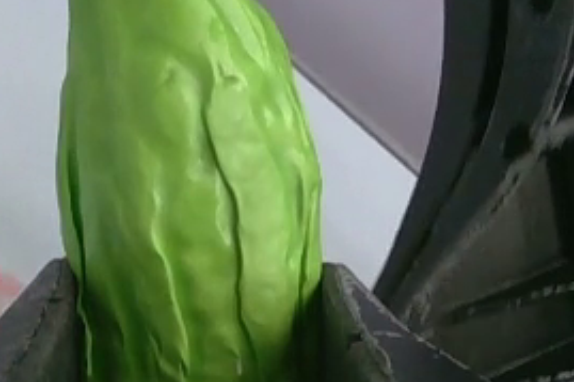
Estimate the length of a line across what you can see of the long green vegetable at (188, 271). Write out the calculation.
True size ≈ 4.0 cm
Opposite edges: (75, 278), (320, 264)
Size in the image = √((320 - 75)² + (278 - 264)²) = 245 px
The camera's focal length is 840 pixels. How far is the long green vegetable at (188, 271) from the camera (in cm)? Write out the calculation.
Distance = focal length × true size / size in the image = 840 × 4.0 / 245 = 13.7 cm
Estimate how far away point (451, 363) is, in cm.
9.8
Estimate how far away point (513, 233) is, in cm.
20.4
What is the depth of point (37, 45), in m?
0.67
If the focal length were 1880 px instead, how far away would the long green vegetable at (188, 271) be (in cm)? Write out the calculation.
Distance = focal length × true size / size in the image = 1880 × 4.0 / 245 = 30.7 cm
